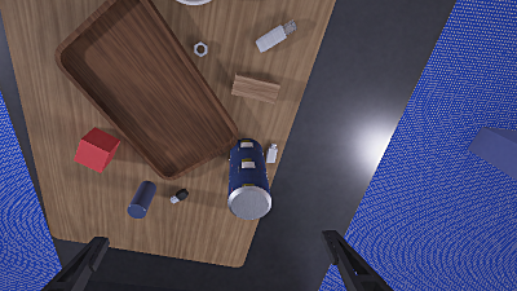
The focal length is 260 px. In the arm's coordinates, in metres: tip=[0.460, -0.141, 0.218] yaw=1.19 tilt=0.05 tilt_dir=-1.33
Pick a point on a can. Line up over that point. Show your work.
Can: pixel (248, 181)
Spot straight below the gripper: (228, 86)
Error right in the image ≈ 0.024 m
Error up in the image ≈ -0.081 m
Image right, in the arm's axes = (cos(yaw), sin(yaw)) = (cos(1.19), sin(1.19)) = (0.372, 0.928)
Image up, in the arm's axes = (-sin(yaw), cos(yaw)) = (-0.928, 0.372)
Move = error right × image right + error up × image up = 0.024 × (0.372, 0.928) + (-0.081) × (-0.928, 0.372) = (0.084, -0.008) m
Target = tip + move = (0.460, -0.141) + (0.084, -0.008) = (0.544, -0.149) m
Length of the move = √(0.084² + (-0.008)²) = 0.084 m
Lined up before moving (within 0.02 m)? 0.084 ≥ 0.02, so no
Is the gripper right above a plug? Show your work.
Plug: pixel (275, 35)
Spot straight below the gripper: (228, 86)
Error right in the image ≈ 0.061 m
Error up in the image ≈ 0.064 m
Image right, in the arm's axes = (cos(yaw), sin(yaw)) = (cos(1.19), sin(1.19)) = (0.372, 0.928)
Image up, in the arm's axes = (-sin(yaw), cos(yaw)) = (-0.928, 0.372)
Move = error right × image right + error up × image up = 0.061 × (0.372, 0.928) + 0.064 × (-0.928, 0.372) = (-0.037, 0.080) m
Target = tip + move = (0.460, -0.141) + (-0.037, 0.080) = (0.423, -0.061) m
Length of the move = √((-0.037)² + 0.080²) = 0.088 m
Lined up (within 0.02 m)? 0.088 ≥ 0.02, so no
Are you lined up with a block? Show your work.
Block: pixel (255, 88)
Spot straight below the gripper: (228, 86)
Error right in the image ≈ 0.036 m
Error up in the image ≈ 0.001 m
Image right, in the arm's axes = (cos(yaw), sin(yaw)) = (cos(1.19), sin(1.19)) = (0.372, 0.928)
Image up, in the arm's axes = (-sin(yaw), cos(yaw)) = (-0.928, 0.372)
Move = error right × image right + error up × image up = 0.036 × (0.372, 0.928) + 0.001 × (-0.928, 0.372) = (0.012, 0.034) m
Target = tip + move = (0.460, -0.141) + (0.012, 0.034) = (0.472, -0.107) m
Length of the move = √(0.012² + 0.034²) = 0.036 m
Lined up (within 0.02 m)? 0.036 ≥ 0.02, so no
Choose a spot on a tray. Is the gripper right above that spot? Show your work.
Tray: pixel (146, 86)
Spot straight below the gripper: (228, 86)
Error right in the image ≈ -0.118 m
Error up in the image ≈ 0.004 m
Image right, in the arm's axes = (cos(yaw), sin(yaw)) = (cos(1.19), sin(1.19)) = (0.372, 0.928)
Image up, in the arm's axes = (-sin(yaw), cos(yaw)) = (-0.928, 0.372)
Move = error right × image right + error up × image up = -0.118 × (0.372, 0.928) + 0.004 × (-0.928, 0.372) = (-0.048, -0.108) m
Target = tip + move = (0.460, -0.141) + (-0.048, -0.108) = (0.412, -0.249) m
Length of the move = √((-0.048)² + (-0.108)²) = 0.118 m
Lined up (within 0.02 m)? 0.118 ≥ 0.02, so no
